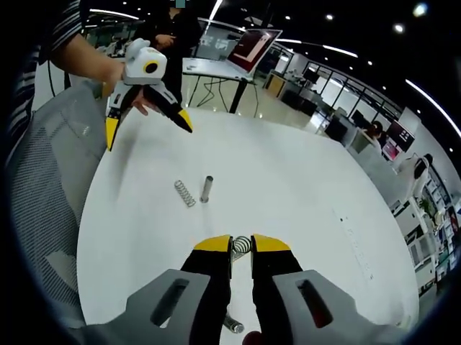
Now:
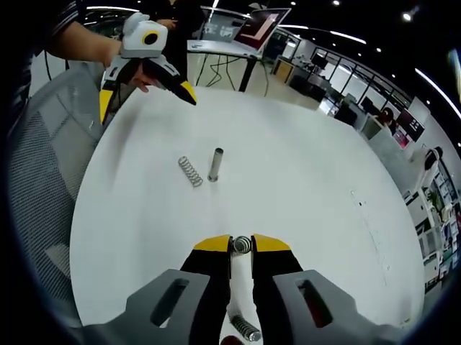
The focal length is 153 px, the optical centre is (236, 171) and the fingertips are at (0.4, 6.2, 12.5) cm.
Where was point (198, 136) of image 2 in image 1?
[192, 161]
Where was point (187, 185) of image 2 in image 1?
[182, 205]
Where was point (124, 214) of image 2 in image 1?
[127, 229]
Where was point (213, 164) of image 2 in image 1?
[204, 189]
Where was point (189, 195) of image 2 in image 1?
[183, 213]
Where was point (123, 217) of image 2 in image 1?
[126, 232]
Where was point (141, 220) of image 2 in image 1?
[140, 234]
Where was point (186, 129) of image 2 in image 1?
[181, 153]
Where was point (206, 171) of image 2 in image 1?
[198, 194]
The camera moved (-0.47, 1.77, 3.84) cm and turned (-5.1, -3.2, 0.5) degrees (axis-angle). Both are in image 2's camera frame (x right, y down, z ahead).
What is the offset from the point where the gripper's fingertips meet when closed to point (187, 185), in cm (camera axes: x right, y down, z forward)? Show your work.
Same point in image 1: (182, 205)
Lens distortion: small
With the camera's turn undone = (182, 205) rotated by (5.1, 3.2, -0.5) degrees = (192, 191)
Parallax in y = 191 - 185 = 6 px, too small to triangulate
Depth ≈ 21.2 cm
Right of the camera ≈ -7.0 cm
Down from the camera ≈ 2.1 cm
From the fingertips = (right, down, depth) - fingertips = (-7.0, 2.1, 21.2) - (0.4, 6.2, 12.5) = (-7.4, -4.1, 8.7) cm
Between the fingers? no
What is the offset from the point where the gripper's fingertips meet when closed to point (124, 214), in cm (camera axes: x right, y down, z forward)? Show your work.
Same point in image 1: (127, 229)
Lens distortion: too large to triangulate
Depth ≈ 15.4 cm
Right of the camera ≈ -14.5 cm
Down from the camera ≈ 5.6 cm
From the fingertips = (right, down, depth) - fingertips = (-14.5, 5.6, 15.4) - (0.4, 6.2, 12.5) = (-14.9, -0.6, 2.9) cm
Between the fingers? no
